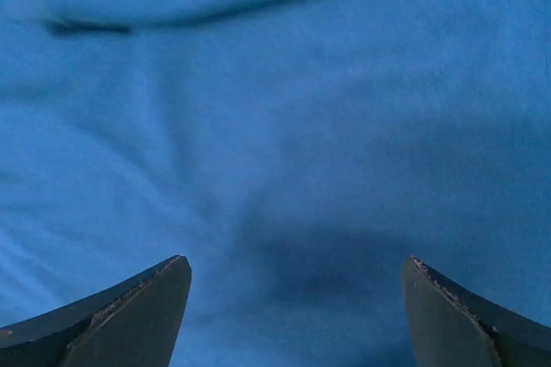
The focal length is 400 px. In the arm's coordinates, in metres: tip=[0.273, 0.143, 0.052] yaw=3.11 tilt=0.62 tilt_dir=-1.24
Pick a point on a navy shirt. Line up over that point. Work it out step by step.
Navy shirt: pixel (311, 127)
Where the gripper would land: (318, 234)
Error right in the picture: about -0.004 m
Error up in the picture: about 0.049 m
Picture right, in the arm's axes = (cos(yaw), sin(yaw)) = (cos(3.11), sin(3.11)) = (-1.000, 0.032)
Picture up, in the arm's axes = (-sin(yaw), cos(yaw)) = (-0.032, -1.000)
Move = error right * picture right + error up * picture up = -0.004 * (-1.000, 0.032) + 0.049 * (-0.032, -1.000) = (0.002, -0.049) m
New position = tip + move = (0.273, 0.143) + (0.002, -0.049) = (0.275, 0.094) m
Distance to move = sqrt(0.002^2 + (-0.049)^2) = 0.049 m
Lined up to begin with (within 0.02 m)? 0.049 >= 0.02, so no
